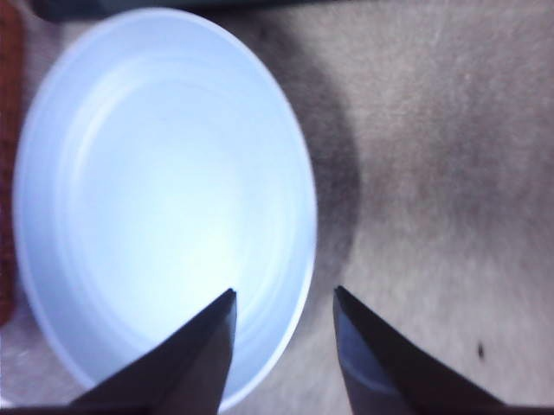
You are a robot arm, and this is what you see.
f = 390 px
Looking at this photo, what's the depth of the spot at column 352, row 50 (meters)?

0.167 meters

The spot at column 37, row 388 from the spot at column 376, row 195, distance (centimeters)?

28.0 centimeters

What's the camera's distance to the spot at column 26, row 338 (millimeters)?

284 millimeters

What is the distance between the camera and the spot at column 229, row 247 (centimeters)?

19.9 centimeters

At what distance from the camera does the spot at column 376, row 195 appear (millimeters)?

165 millimeters

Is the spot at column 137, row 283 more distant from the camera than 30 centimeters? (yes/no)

No

